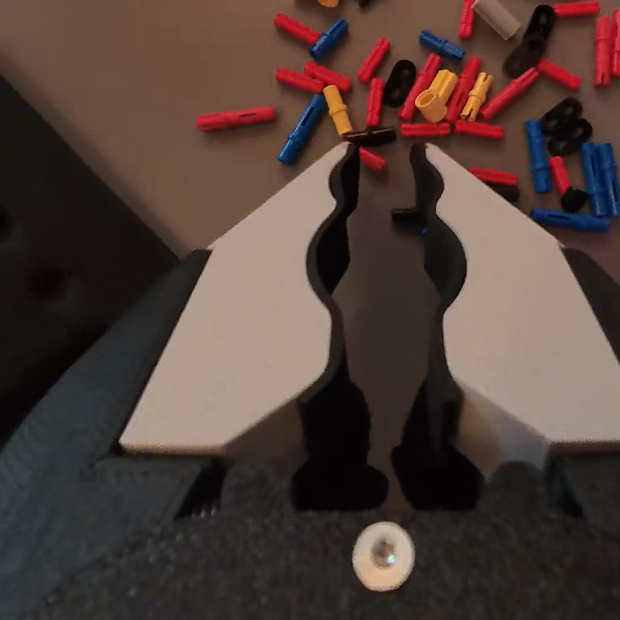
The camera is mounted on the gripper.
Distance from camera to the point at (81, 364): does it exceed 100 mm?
No

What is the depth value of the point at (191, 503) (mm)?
67 mm

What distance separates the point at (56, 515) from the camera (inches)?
2.7 in

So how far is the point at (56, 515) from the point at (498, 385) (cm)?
5.4 cm

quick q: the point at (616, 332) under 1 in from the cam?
No

